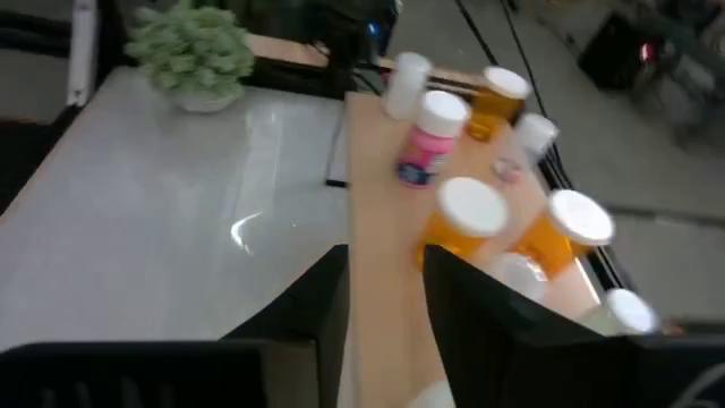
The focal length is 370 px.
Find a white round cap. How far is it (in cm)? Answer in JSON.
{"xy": [471, 203], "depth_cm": 22.3}
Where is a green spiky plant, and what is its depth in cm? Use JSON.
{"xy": [189, 50], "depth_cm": 45.9}
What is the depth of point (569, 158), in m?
2.291
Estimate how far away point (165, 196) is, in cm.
44.0
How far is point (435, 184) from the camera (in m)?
0.333
